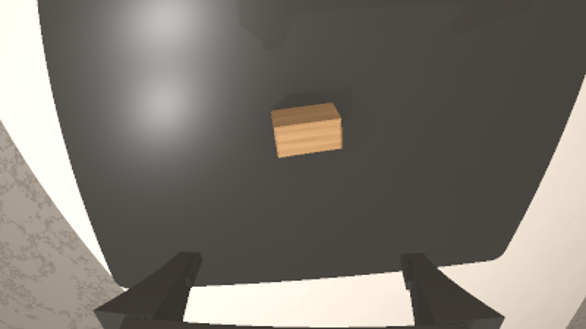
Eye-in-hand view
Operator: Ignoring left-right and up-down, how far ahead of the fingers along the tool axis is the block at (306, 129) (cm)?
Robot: Approximately 9.9 centimetres.
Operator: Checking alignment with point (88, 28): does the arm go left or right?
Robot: left
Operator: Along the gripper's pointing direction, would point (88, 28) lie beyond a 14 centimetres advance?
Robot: Nope.
